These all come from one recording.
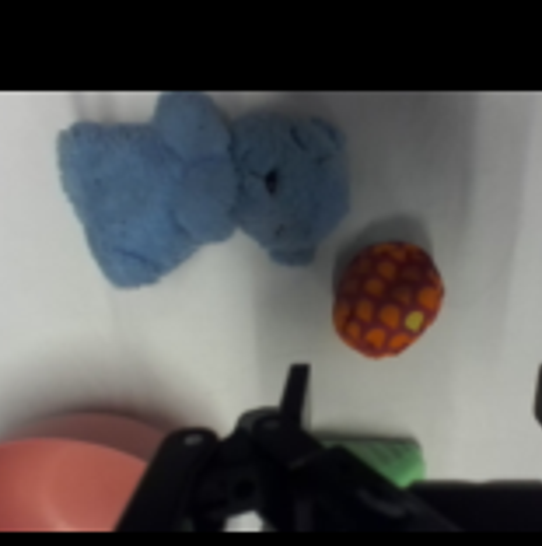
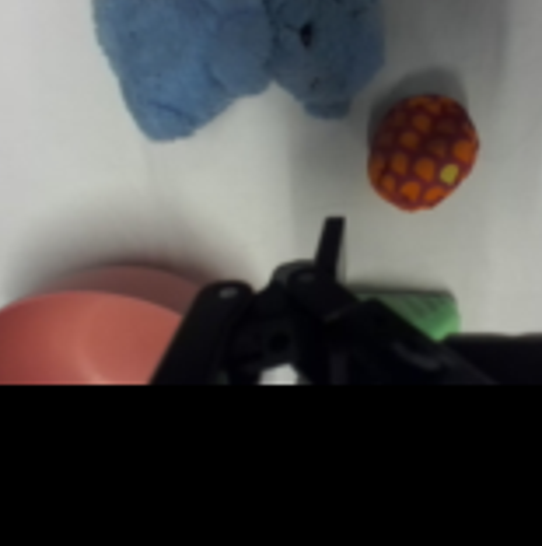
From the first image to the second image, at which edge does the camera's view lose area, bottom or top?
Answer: top
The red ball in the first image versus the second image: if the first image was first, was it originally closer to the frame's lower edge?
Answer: yes
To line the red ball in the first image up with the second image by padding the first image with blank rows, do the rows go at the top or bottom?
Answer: bottom
